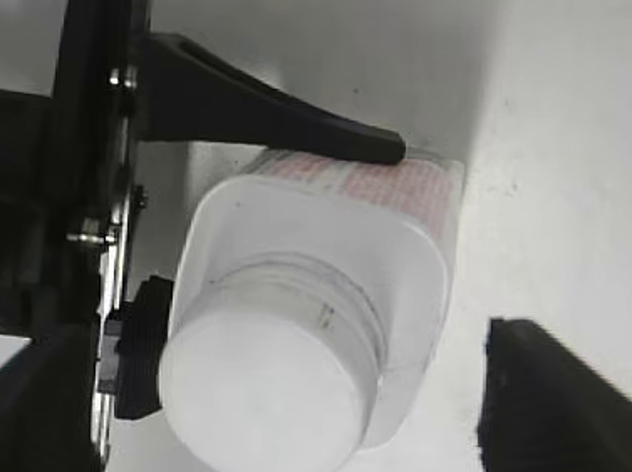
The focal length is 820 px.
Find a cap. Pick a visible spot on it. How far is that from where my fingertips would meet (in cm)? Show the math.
Where the fingertips would meet: at (287, 382), depth ≈ 12.1 cm
Cap: at (257, 400), depth ≈ 14.2 cm
Ahead = object depth - fingertip depth = 14.2 - 12.1 = 2.1 cm
Right of the fingertips ≈ -0.5 cm
Down from the fingertips ≈ 0.8 cm
Straight-line distance = √(ahead² + right² + down²) = √(2.1² + (-0.5)² + 0.8²) = 2.3 cm
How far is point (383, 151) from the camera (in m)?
0.21
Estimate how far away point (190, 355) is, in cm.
14.3
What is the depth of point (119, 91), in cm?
19.9
